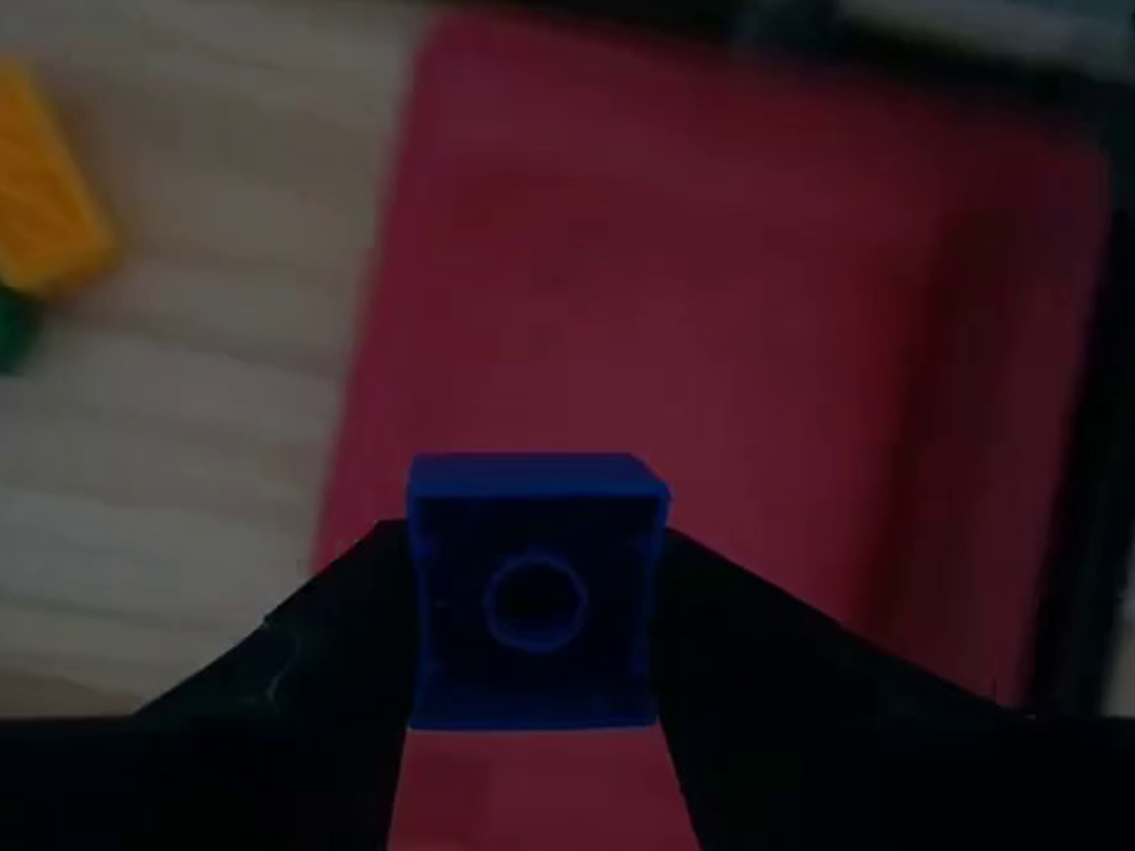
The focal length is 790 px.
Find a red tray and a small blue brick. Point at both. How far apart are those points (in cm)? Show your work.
Red tray: pixel (744, 319), depth: about 26.7 cm
Small blue brick: pixel (531, 587), depth: about 9.9 cm
Difference across the image: about 10.3 cm
Depth difference = 26.7 - 9.9 = 16.8 cm
Straight-line distance = sqrt(difference across the image^2 + depth difference^2) = sqrt(10.3^2 + 16.8^2) = 19.7 cm
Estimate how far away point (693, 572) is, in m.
0.089
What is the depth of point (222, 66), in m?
0.261
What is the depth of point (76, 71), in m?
0.259
